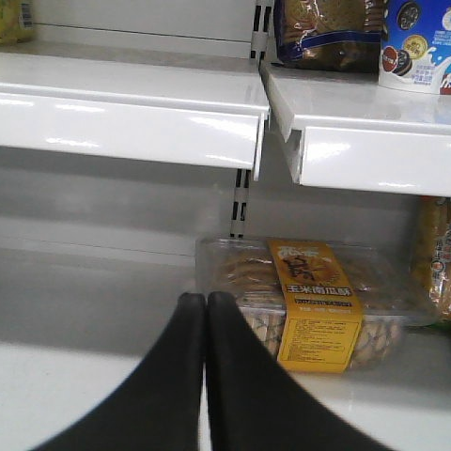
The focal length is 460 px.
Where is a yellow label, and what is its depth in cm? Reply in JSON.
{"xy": [323, 319], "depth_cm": 44.2}
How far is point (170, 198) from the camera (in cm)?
64.9
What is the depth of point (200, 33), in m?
0.565
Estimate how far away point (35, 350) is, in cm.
50.1
